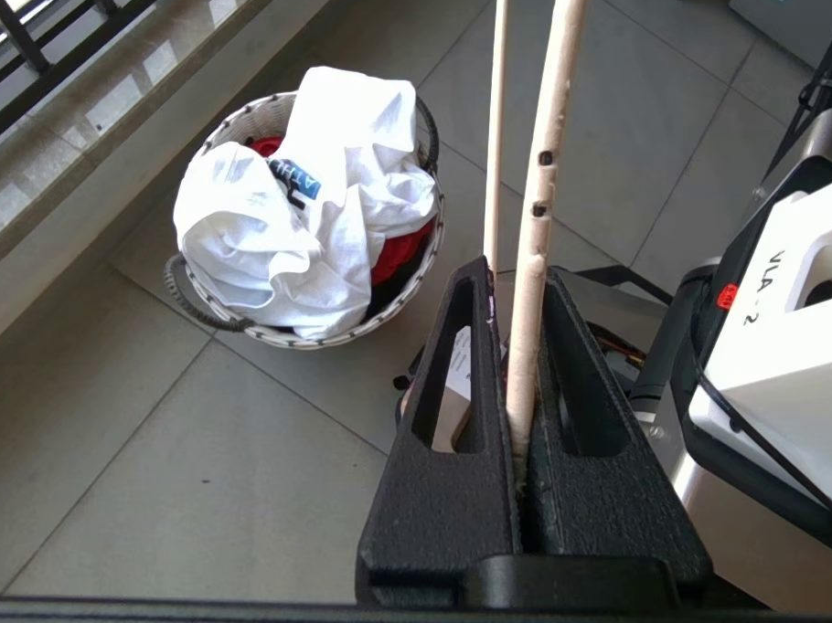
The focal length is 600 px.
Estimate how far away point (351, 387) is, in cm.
108.2
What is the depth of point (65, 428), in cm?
96.5
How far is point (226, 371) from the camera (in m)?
1.045
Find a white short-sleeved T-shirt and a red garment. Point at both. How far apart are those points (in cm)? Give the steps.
White short-sleeved T-shirt: pixel (303, 221), depth ≈ 75.9 cm
Red garment: pixel (403, 248), depth ≈ 81.2 cm
Difference across the image ≈ 12.7 cm
Depth difference = 81.2 − 75.9 = 5.3 cm
Distance = √(difference across the image² + depth difference²) = √(12.7² + 5.3²) = 13.8 cm
